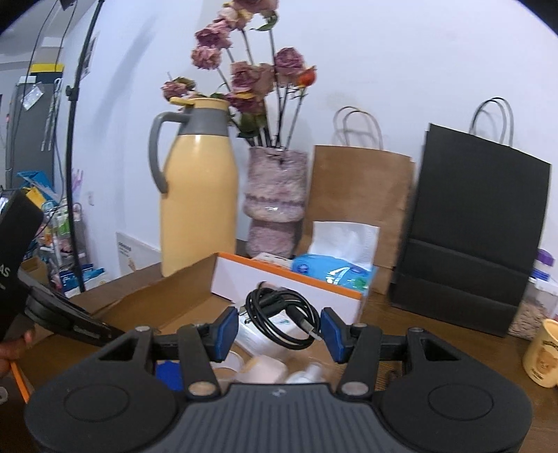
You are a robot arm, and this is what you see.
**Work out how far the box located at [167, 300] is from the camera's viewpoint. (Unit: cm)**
~31.2 cm

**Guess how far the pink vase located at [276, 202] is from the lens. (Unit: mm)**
~509 mm

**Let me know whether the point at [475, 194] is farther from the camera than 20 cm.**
yep

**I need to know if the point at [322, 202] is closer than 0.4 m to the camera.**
nope

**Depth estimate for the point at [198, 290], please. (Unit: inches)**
~14.4 in

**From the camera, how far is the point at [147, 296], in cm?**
~27.9 cm

